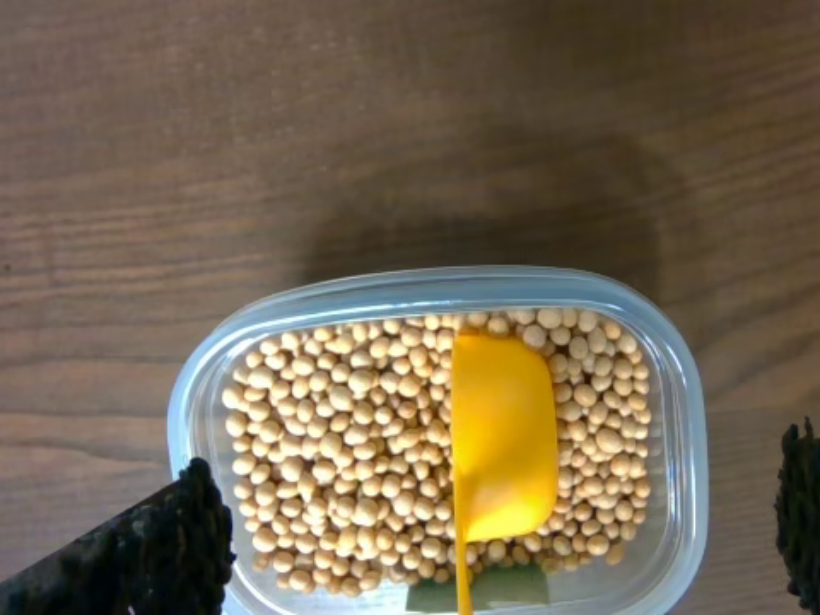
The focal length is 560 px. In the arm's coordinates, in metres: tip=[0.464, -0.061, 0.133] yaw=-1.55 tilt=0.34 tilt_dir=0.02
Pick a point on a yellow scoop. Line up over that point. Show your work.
Yellow scoop: pixel (503, 398)
Going straight down, the gripper lands at: (485, 402)
Error right in the picture ≈ 0.005 m
Error up in the picture ≈ 0.001 m
Picture right, in the arm's axes = (cos(yaw), sin(yaw)) = (cos(-1.55), sin(-1.55)) = (0.021, -1.000)
Picture up, in the arm's axes = (-sin(yaw), cos(yaw)) = (1.000, 0.021)
Move = error right × picture right + error up × picture up = 0.005 × (0.021, -1.000) + 0.001 × (1.000, 0.021) = (0.001, -0.005) m
Target = tip + move = (0.464, -0.061) + (0.001, -0.005) = (0.465, -0.066) m
Distance to move = √(0.001² + (-0.005)²) = 0.005 m
Lined up to begin with (within 0.02 m)? 0.005 < 0.02, so yes
